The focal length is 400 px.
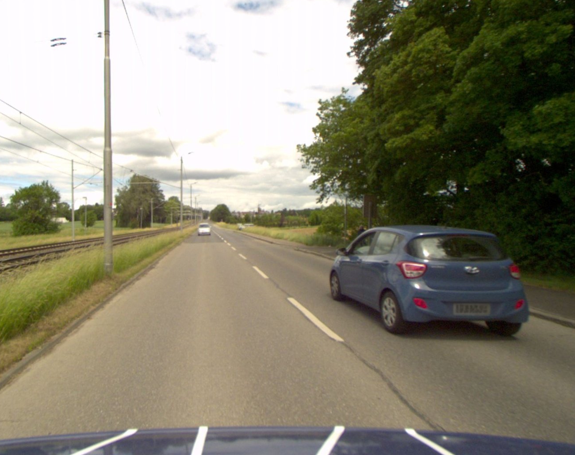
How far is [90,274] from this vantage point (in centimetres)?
848

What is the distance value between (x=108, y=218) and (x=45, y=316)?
13.1 ft

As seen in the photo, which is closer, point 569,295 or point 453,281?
point 569,295

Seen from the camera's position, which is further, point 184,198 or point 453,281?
point 184,198

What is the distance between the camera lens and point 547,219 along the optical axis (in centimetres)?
1320

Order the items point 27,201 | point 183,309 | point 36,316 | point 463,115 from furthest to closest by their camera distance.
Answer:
point 27,201
point 463,115
point 183,309
point 36,316

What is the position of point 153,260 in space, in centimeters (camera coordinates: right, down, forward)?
(-591, 144, 1663)

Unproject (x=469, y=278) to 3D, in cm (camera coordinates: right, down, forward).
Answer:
(173, 51, 449)

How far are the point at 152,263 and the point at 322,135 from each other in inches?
566

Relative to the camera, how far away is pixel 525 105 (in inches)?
485

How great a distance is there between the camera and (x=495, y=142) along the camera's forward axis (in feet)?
41.6

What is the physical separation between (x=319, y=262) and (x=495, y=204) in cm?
646

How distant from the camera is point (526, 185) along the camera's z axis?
1312 cm

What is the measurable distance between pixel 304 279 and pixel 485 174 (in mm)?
5837

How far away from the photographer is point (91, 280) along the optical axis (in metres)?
8.47

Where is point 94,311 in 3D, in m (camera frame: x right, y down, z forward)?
(-3.73, 1.62, 7.12)

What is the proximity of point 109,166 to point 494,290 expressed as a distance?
854 centimetres

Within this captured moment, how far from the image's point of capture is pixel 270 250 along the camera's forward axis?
80.1ft

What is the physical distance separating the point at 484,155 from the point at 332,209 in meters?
21.4

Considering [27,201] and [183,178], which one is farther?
[27,201]

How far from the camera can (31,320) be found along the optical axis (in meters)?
5.28

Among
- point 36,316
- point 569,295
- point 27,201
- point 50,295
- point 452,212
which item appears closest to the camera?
point 569,295

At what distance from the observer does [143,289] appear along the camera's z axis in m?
10.0
